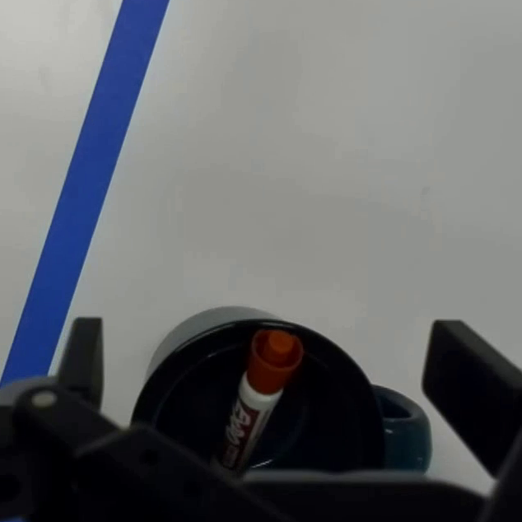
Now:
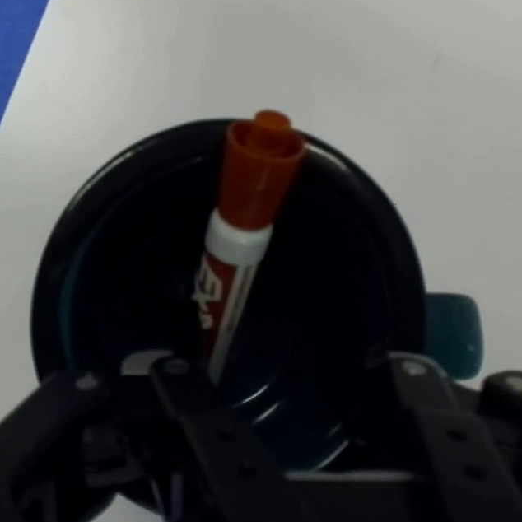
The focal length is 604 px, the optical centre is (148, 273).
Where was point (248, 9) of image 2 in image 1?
[270, 161]
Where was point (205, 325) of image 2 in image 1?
[240, 435]
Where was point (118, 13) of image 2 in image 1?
[169, 169]
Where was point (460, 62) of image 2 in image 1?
[440, 194]
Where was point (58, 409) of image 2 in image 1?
on the gripper
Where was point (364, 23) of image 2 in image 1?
[363, 167]
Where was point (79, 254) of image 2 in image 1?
[156, 410]
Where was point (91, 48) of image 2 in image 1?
[149, 198]
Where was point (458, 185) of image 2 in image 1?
[436, 292]
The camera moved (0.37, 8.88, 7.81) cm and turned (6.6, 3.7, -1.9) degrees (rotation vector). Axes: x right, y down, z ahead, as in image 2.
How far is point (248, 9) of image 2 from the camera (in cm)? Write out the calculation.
In image 1: (270, 161)
Lens distortion: small
With the camera's turn undone = (270, 161) rotated by (-6.6, -3.7, 1.9) degrees = (231, 236)
Parallax in y = 236 - 9 = 227 px
Pixels from centre = 236 - 273 = -37 px
Depth = (focal length * move down - pixels from centre * move ahead) / parallax = (604 * 8.88 - (-37) * 7.81) / 227 = (5363.52 - (-288.97)) / 227 = 5652.49 / 227 = 24.9 cm
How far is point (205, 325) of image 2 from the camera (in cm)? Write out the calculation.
In image 1: (240, 435)
Lens distortion: small
With the camera's turn undone = (240, 435) rotated by (-6.6, -3.7, 1.9) degrees = (196, 513)
Parallax in y = 513 - 325 = 188 px
Pixels from centre = 513 - 273 = 240 px
Depth = (focal length * move down - pixels from centre * move ahead) / parallax = (604 * 8.88 - 240 * 7.81) / 188 = (5363.52 - 1874.4) / 188 = 3489.12 / 188 = 18.6 cm
